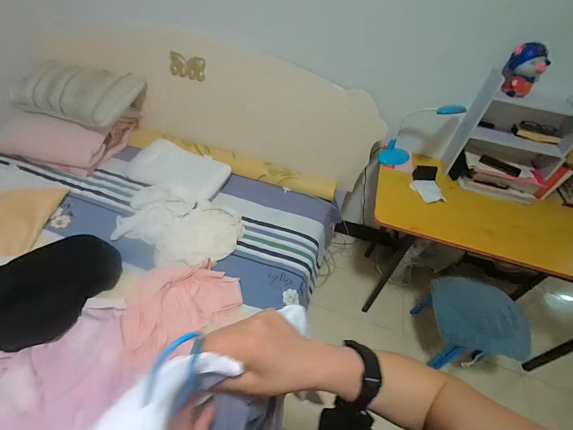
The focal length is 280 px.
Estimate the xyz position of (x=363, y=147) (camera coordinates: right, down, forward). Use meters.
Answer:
(0.398, -0.346, 1.464)

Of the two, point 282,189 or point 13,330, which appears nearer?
point 13,330

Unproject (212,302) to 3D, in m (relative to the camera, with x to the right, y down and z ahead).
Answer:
(-0.269, 0.316, 1.034)

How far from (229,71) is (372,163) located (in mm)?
935

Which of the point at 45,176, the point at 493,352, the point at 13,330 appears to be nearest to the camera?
the point at 13,330

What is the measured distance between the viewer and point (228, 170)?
1.541 meters

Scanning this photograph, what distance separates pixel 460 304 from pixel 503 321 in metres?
0.190

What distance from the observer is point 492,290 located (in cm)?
130.8

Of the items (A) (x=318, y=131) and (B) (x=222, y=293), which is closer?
(B) (x=222, y=293)

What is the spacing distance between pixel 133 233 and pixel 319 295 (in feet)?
3.239

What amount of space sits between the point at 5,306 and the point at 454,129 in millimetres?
1926

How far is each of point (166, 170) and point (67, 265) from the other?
2.141 feet

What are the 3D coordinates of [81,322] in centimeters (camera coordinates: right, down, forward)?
(-66.3, 34.7, 92.2)

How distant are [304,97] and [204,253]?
926mm

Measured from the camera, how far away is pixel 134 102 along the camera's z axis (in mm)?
1610

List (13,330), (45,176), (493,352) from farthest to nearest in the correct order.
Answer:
(45,176) → (493,352) → (13,330)

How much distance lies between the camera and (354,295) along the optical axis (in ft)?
5.489

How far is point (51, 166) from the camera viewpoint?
145.0 cm

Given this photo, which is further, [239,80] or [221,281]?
[239,80]

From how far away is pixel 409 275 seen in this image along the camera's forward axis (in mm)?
1656

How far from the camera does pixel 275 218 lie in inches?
54.51

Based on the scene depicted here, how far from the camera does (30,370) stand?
78.6cm

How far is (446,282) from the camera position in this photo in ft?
4.136
